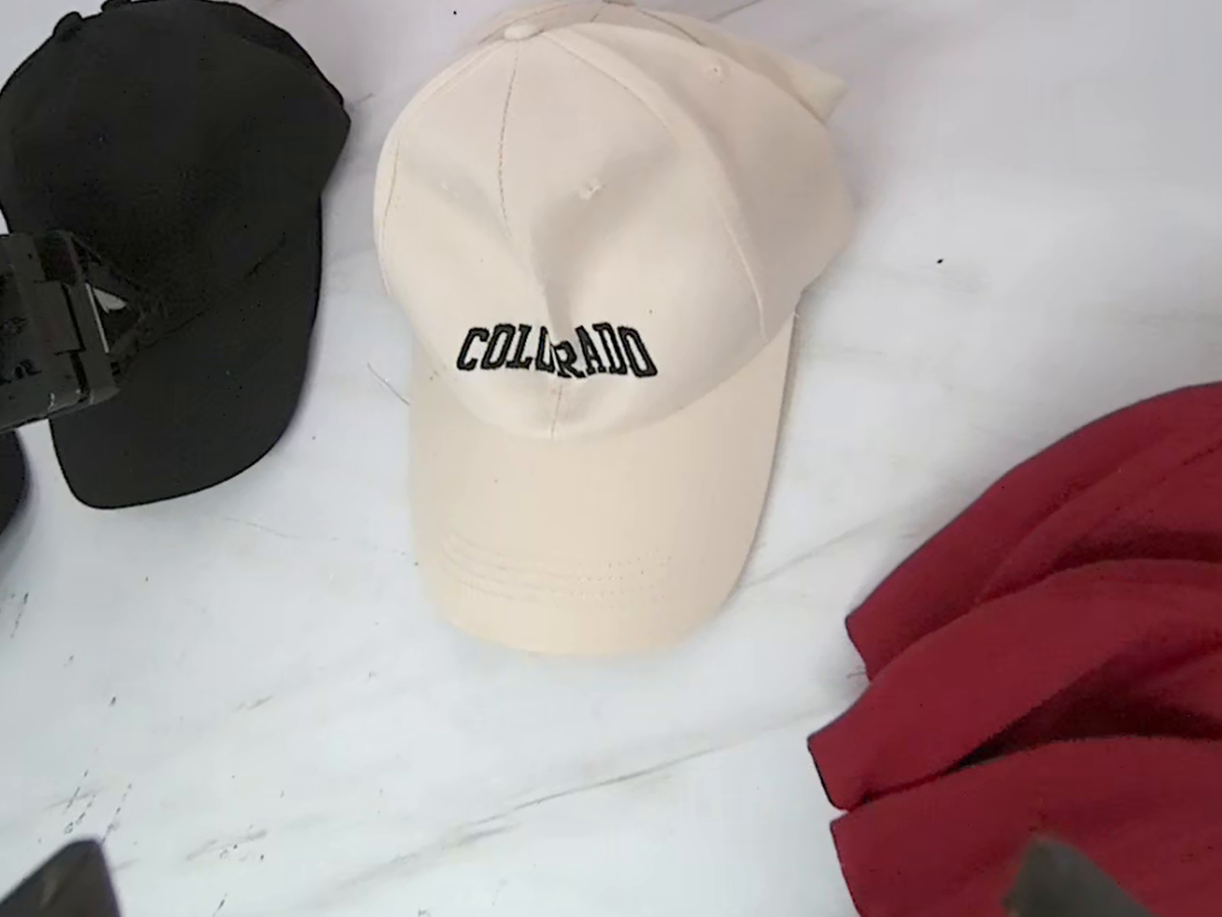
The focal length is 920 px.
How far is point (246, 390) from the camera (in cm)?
45.9
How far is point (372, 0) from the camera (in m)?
0.523
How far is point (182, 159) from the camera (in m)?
0.466
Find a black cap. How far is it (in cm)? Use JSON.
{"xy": [167, 122], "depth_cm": 46.5}
